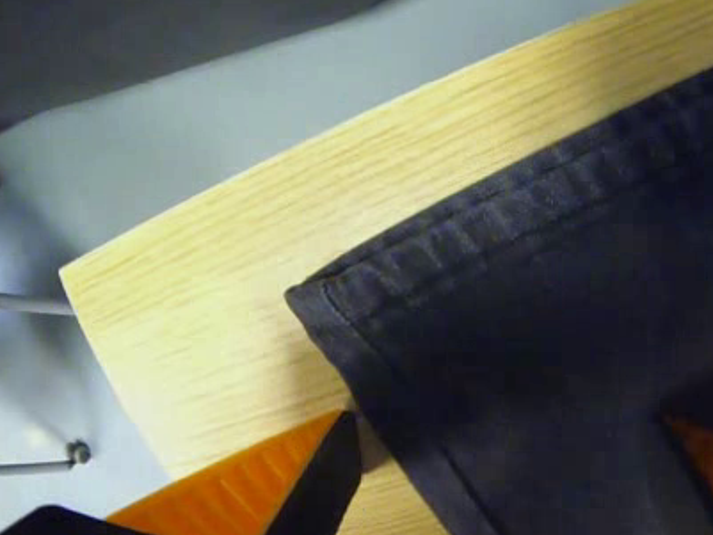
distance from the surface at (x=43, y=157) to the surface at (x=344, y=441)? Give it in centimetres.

~137.5 cm

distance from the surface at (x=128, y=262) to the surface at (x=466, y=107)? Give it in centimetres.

~11.2 cm

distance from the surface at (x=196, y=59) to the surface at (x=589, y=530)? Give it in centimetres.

~100.3 cm

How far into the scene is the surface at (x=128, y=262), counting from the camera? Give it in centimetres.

It's 16.7 cm away.

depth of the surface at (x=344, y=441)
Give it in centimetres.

I'd estimate 14.8 cm.

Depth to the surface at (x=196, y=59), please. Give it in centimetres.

The depth is 93.3 cm.

